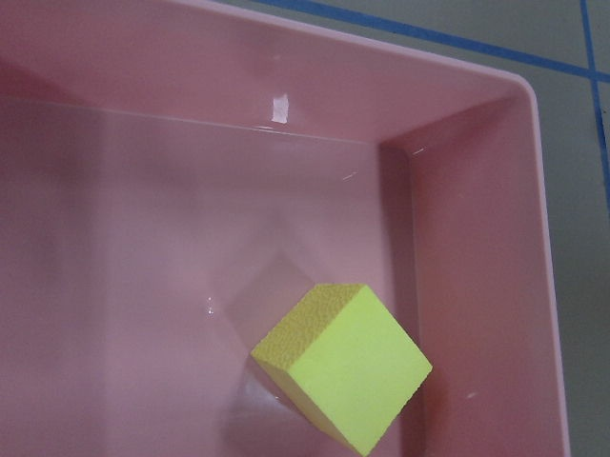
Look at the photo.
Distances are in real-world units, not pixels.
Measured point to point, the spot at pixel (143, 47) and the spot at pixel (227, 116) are 7.4 cm apart.
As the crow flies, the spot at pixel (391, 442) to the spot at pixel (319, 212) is 15.7 cm.
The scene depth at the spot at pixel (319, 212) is 28.9 cm.
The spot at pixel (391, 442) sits 28.9 cm from the camera.
